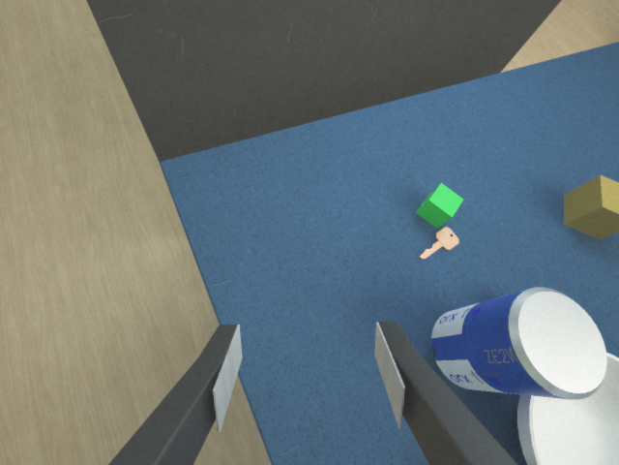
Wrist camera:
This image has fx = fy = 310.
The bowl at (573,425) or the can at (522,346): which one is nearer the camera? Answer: I'd say the can.
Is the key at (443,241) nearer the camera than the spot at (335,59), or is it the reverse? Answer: The key at (443,241).
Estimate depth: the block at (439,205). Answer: Maybe 338mm.
